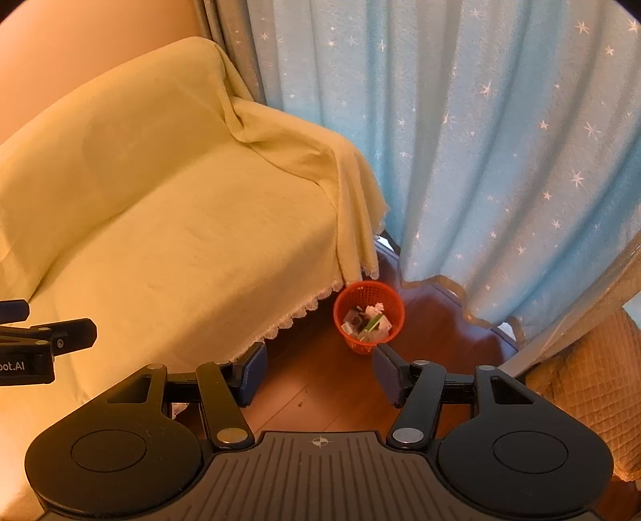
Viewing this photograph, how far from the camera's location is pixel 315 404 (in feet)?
2.736

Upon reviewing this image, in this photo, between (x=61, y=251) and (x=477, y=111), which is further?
(x=61, y=251)

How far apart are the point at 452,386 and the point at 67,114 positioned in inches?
40.49

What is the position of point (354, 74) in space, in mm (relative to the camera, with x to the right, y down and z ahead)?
(192, -503, 579)

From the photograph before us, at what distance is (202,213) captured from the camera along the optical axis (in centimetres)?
80.1

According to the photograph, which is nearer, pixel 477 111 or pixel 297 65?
pixel 477 111

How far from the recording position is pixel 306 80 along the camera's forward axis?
720mm

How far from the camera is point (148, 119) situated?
2.492 feet

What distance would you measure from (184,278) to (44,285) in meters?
0.618

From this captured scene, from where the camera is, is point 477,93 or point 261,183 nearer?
point 477,93

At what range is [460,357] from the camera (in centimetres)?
80.0

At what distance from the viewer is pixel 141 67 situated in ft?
2.129

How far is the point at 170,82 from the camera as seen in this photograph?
716 millimetres

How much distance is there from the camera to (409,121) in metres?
0.566

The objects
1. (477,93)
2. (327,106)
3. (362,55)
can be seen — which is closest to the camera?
(477,93)

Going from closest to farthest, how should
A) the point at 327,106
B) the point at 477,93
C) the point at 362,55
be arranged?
1. the point at 477,93
2. the point at 362,55
3. the point at 327,106

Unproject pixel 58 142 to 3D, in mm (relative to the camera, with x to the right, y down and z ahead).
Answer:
(-688, -408, 622)

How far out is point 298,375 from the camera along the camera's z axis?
0.892m

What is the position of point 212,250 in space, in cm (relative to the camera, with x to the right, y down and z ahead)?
(-17.4, -6.0, 72.9)

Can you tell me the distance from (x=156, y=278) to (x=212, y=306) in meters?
0.184

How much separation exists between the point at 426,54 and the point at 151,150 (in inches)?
33.41

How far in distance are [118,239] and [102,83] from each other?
20.49 inches

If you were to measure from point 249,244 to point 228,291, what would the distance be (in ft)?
0.433
